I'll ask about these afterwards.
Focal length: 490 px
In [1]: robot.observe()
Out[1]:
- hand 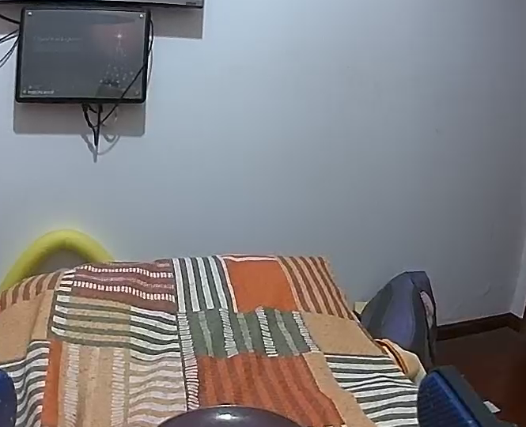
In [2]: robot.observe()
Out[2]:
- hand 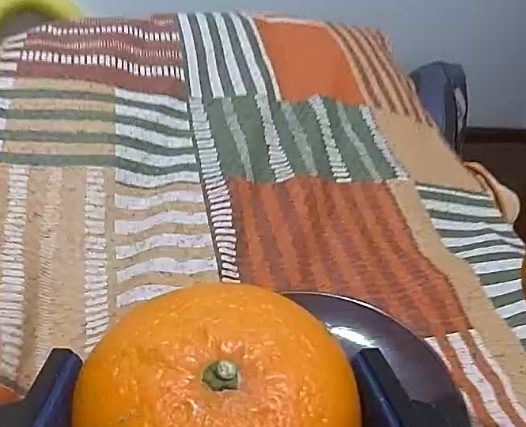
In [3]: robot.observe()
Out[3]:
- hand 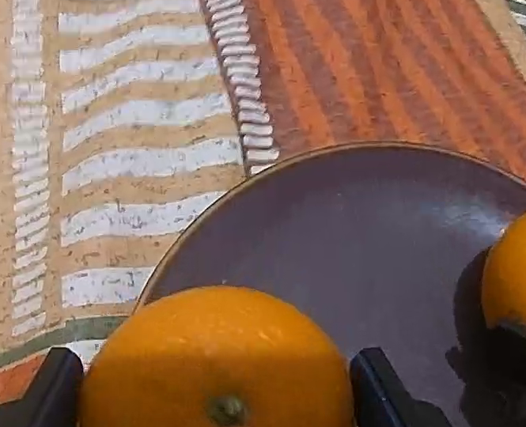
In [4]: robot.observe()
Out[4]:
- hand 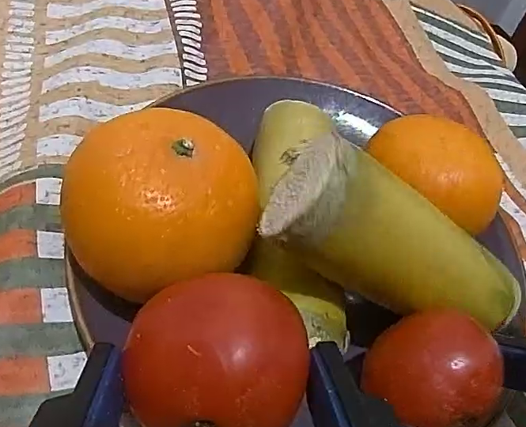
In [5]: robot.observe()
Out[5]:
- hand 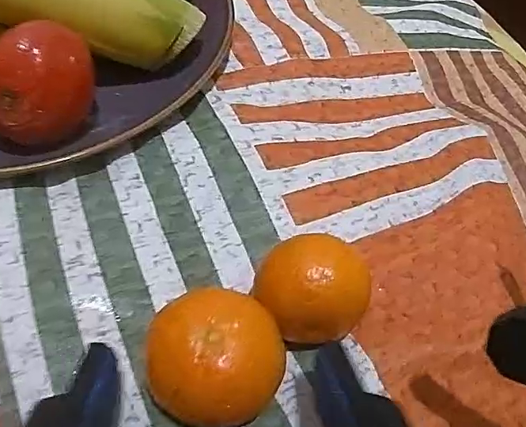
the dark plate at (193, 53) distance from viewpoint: 0.7ft.
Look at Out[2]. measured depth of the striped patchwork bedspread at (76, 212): 1.2ft.
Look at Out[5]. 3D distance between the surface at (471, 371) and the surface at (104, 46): 0.6ft.
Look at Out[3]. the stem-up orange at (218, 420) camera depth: 0.3ft.
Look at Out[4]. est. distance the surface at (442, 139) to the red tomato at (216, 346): 0.4ft.
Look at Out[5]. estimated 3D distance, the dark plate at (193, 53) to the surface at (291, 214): 0.3ft.
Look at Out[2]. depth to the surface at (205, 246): 1.2ft.
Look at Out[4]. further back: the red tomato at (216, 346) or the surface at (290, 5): The surface at (290, 5).
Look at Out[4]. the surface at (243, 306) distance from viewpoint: 0.4ft.
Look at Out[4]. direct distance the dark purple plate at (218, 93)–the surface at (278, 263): 0.3ft.
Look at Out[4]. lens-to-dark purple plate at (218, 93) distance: 0.7ft.
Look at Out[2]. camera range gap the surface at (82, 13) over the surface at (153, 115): 2.1ft.
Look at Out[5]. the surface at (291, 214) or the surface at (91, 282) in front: The surface at (91, 282).
